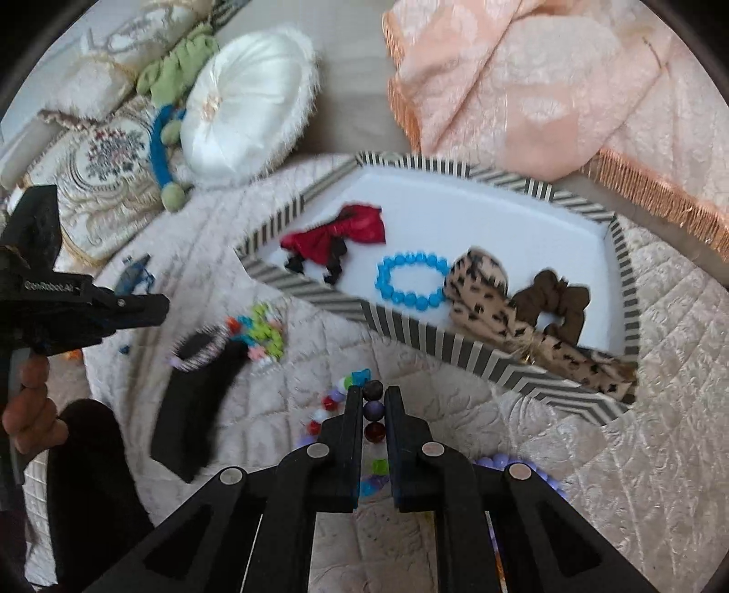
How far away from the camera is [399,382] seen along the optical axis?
175 mm

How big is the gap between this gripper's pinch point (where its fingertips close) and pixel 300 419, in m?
0.063

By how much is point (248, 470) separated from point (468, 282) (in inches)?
7.02

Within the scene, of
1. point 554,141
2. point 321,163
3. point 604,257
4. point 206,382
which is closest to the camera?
point 206,382

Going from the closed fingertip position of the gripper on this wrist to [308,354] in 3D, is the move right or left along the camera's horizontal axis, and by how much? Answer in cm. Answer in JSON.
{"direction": "left", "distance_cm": 4.3}

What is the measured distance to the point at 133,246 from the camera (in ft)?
1.399

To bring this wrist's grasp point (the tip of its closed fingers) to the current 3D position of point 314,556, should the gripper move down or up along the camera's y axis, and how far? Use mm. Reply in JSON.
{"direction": "down", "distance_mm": 91}

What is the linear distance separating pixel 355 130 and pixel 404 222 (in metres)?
0.335

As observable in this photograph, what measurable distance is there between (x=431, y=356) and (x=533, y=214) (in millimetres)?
212

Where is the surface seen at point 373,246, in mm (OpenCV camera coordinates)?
(6, -71, 252)

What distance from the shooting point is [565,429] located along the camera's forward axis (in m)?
0.134

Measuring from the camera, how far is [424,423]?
0.096 m

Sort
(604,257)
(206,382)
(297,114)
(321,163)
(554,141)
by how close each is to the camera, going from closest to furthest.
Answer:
(206,382) → (604,257) → (554,141) → (297,114) → (321,163)

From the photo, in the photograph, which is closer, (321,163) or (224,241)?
(224,241)

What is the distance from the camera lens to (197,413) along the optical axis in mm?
152

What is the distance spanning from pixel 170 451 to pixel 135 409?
0.103m

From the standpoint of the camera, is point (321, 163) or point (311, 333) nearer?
point (311, 333)

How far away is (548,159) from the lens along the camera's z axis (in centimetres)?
26.1

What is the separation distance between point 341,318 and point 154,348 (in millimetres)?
201

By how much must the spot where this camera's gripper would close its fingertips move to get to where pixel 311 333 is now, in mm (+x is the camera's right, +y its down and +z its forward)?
(-42, -29, 80)

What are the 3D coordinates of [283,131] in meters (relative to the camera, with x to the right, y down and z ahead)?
(-0.138, -0.319, 0.373)

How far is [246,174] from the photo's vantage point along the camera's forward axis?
0.422 meters

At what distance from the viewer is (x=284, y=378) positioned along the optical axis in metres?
0.188

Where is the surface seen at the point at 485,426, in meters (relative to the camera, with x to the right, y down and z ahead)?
(0.070, 0.061, 0.148)

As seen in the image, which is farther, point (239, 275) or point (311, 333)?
point (239, 275)

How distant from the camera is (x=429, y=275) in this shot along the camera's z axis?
0.723ft

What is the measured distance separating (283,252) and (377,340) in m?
0.143
